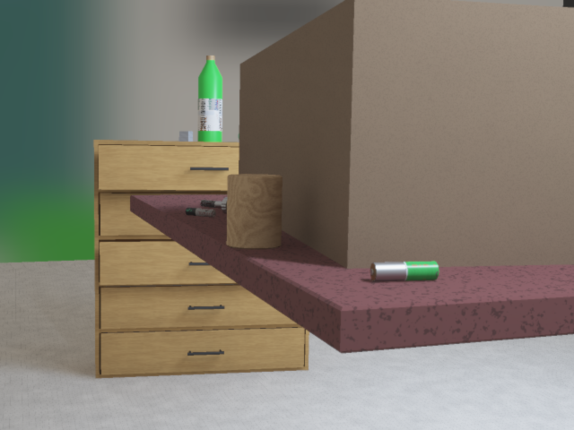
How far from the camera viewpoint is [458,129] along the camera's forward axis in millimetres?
633

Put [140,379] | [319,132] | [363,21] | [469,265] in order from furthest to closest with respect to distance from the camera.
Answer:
[140,379], [319,132], [469,265], [363,21]

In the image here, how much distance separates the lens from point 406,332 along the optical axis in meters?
0.50

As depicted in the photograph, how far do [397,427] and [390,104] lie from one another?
181.2cm

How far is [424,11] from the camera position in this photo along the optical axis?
617 millimetres

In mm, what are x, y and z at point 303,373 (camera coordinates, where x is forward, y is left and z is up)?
(2775, -60, -576)

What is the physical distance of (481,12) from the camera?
24.69 inches

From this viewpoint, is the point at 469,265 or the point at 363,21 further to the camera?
the point at 469,265

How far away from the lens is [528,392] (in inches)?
102.47

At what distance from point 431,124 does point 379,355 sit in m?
2.49

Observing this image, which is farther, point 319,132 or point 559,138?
point 319,132

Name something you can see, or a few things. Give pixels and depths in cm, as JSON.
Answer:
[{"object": "battery", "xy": [200, 212], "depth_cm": 101.1}]

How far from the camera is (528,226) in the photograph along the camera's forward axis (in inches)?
25.82

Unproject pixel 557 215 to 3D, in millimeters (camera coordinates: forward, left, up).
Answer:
(661, -234, 0)

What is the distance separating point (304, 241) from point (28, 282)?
391.4 centimetres

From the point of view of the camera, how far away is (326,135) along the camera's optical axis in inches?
27.00

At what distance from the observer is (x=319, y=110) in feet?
2.33

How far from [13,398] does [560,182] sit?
2.20 metres
